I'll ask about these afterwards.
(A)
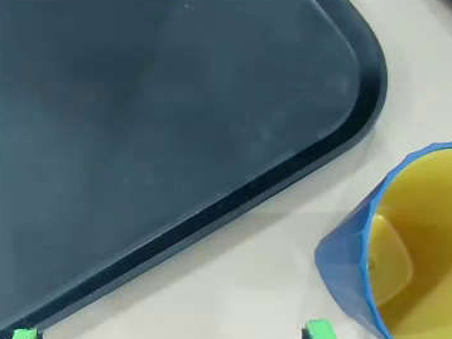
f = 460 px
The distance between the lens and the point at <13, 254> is 24.5 centimeters.
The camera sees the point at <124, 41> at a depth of 27.3 centimeters.
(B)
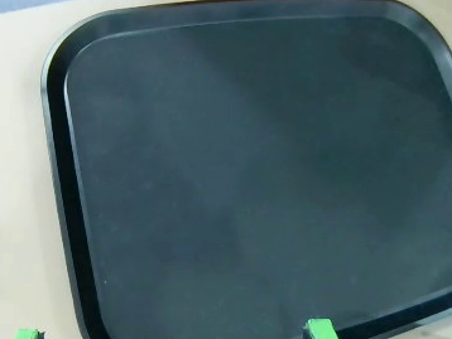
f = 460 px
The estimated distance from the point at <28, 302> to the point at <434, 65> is 37.8 centimeters.
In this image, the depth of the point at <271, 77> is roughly 33.6 centimeters.
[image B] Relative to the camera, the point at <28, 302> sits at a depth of 25.6 centimeters.
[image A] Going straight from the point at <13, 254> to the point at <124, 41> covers 14.7 centimeters.
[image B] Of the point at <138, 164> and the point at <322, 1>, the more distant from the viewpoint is the point at <322, 1>.
